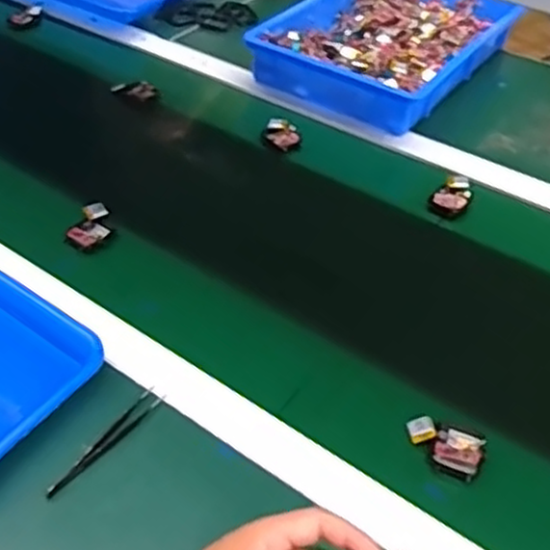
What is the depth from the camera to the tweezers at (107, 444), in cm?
55.8
